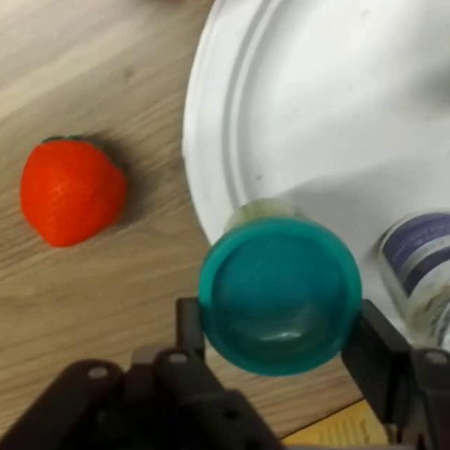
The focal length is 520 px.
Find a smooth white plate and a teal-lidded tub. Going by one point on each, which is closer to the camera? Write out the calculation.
Smooth white plate: pixel (334, 120), depth ≈ 22.6 cm
Teal-lidded tub: pixel (280, 292), depth ≈ 16.5 cm
Depths: 16.5 < 22.6
Closer to the camera: teal-lidded tub
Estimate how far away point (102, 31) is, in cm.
22.6
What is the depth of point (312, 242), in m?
0.155
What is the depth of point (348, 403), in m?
0.289
